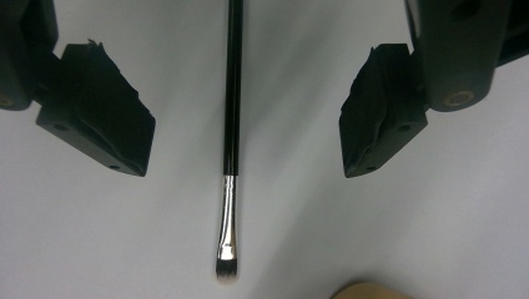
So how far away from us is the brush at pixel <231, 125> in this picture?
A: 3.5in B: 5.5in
B: 5.5in

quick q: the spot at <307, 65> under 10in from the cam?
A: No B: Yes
B: Yes

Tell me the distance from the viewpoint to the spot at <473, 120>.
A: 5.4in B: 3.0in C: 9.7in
A: 5.4in

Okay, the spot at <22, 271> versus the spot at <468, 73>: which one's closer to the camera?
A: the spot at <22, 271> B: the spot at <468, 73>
B: the spot at <468, 73>

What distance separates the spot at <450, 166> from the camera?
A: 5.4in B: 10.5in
A: 5.4in

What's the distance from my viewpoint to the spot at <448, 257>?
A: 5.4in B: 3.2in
A: 5.4in

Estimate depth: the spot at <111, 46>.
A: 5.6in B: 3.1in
A: 5.6in

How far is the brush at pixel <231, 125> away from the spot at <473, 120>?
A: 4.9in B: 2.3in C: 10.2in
A: 4.9in

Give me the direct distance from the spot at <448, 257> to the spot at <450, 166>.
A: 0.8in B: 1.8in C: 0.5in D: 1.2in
B: 1.8in

